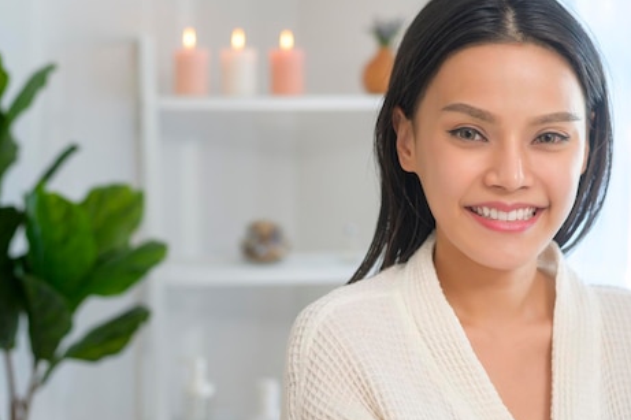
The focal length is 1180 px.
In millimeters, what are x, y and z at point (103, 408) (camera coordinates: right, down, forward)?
(-555, 520, 3117)

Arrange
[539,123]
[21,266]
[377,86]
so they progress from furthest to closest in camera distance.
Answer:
[377,86] → [21,266] → [539,123]

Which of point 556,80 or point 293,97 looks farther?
point 293,97

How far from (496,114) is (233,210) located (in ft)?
7.20

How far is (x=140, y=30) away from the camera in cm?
314

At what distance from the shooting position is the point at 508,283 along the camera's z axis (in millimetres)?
1396

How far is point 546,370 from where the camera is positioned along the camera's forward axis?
1.37 meters

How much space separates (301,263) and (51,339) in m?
0.81

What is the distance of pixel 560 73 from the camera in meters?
1.27

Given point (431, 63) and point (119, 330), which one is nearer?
point (431, 63)

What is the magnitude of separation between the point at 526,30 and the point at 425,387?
40 centimetres

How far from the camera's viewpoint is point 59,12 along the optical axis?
2.94 meters

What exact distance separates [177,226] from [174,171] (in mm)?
151

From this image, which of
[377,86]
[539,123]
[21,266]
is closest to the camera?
[539,123]

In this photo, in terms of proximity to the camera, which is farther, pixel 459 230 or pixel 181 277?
pixel 181 277

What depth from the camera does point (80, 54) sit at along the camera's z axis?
2989mm

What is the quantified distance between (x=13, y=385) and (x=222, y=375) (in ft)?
3.00

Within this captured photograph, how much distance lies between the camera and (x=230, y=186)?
3383 mm

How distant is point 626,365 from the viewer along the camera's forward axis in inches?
53.7

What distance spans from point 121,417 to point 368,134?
1.09 metres

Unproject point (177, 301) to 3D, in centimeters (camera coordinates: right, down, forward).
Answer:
(-39, 26, 333)

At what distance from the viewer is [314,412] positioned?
127cm

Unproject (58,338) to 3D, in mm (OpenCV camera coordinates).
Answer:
(-534, 267, 2475)
